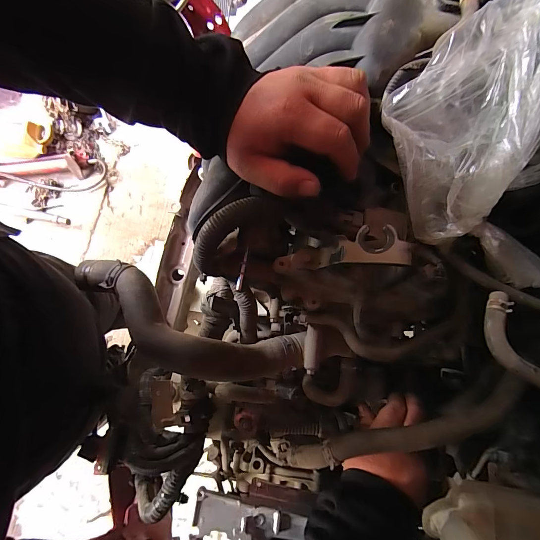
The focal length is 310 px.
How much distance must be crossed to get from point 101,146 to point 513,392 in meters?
1.830

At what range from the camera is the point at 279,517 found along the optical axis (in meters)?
0.407

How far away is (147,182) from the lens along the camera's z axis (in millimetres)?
1560

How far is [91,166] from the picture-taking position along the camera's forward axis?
5.018 ft

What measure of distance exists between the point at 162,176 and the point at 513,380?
61.17 inches

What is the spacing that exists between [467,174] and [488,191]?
27 mm

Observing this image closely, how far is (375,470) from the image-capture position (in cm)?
36.5

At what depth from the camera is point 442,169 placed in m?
0.239

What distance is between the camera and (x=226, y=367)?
0.345 metres

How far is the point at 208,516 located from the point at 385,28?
0.590 m

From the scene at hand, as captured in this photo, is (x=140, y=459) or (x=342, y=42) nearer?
(x=342, y=42)

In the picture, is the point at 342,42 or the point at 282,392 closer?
the point at 342,42

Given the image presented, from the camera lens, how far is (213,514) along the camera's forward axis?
40.5cm

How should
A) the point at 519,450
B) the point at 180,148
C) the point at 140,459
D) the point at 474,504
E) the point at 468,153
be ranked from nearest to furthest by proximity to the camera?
the point at 468,153 < the point at 474,504 < the point at 519,450 < the point at 140,459 < the point at 180,148

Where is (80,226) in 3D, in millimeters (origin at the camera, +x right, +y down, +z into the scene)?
(-898, -207, 1478)

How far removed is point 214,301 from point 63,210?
1.429 m

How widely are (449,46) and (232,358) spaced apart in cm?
34.1

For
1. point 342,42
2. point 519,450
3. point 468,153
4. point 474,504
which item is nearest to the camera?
point 468,153

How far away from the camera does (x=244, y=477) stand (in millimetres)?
524

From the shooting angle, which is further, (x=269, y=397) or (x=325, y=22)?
(x=269, y=397)

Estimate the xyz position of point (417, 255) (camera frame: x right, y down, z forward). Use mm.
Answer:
(149, -15, 315)

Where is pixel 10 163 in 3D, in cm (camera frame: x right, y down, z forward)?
(-124.2, -51.1, 149.8)

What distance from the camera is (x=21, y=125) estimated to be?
1.469 m
